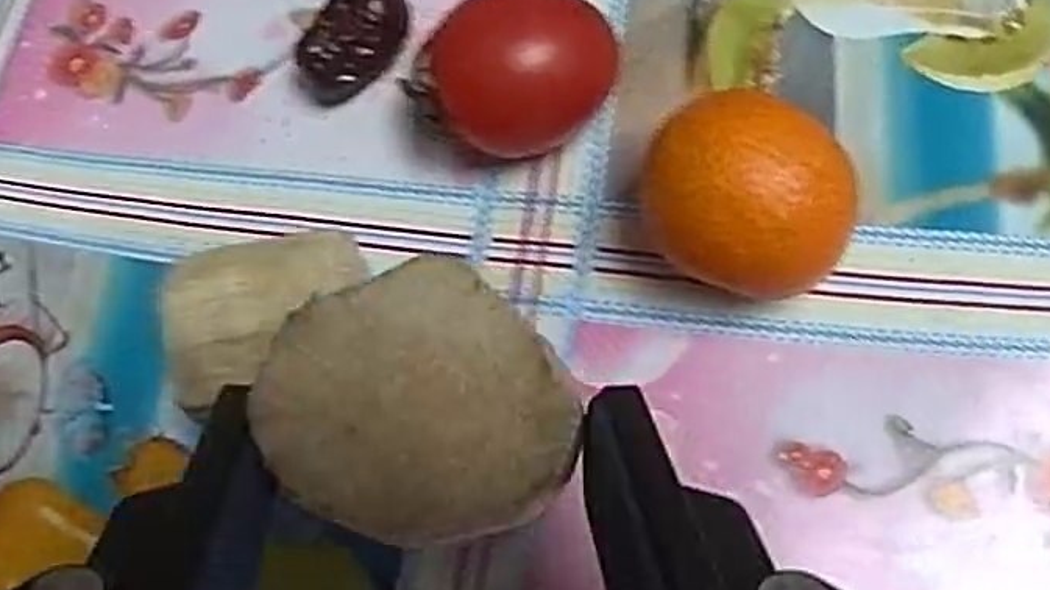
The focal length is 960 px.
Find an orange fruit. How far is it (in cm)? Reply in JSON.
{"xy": [749, 192], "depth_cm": 13.2}
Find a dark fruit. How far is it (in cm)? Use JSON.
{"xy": [359, 30], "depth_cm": 18.1}
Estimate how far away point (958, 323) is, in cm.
14.3
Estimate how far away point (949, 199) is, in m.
0.153
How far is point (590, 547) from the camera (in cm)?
14.5
